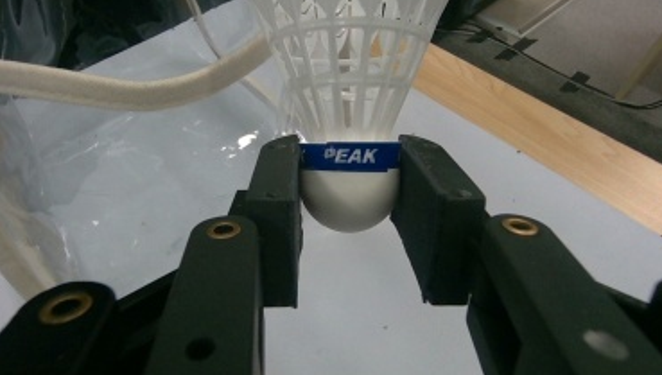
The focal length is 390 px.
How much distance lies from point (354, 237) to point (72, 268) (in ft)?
0.716

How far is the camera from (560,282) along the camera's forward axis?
0.062 metres

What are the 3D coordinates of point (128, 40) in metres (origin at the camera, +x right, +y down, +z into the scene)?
(-0.201, -0.146, 0.375)

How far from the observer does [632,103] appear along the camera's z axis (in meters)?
1.409

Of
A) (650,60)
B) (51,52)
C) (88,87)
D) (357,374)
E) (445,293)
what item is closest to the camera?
(445,293)

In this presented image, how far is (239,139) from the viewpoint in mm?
366

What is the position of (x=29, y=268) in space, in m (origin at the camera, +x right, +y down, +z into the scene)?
(-0.154, 0.041, 0.195)

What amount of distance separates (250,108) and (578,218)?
307 mm

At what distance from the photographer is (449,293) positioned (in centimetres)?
8.6

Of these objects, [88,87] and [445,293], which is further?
[88,87]

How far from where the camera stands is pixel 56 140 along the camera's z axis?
37.0 cm

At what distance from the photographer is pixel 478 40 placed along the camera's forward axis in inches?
64.32

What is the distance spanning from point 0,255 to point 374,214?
0.603ft

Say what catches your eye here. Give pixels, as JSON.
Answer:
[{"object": "shuttlecock", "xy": [348, 97]}]

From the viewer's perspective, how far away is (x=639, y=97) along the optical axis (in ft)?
4.671

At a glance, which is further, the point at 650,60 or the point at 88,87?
the point at 650,60

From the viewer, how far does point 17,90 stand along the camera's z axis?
112 millimetres

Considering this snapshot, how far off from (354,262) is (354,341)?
0.186ft
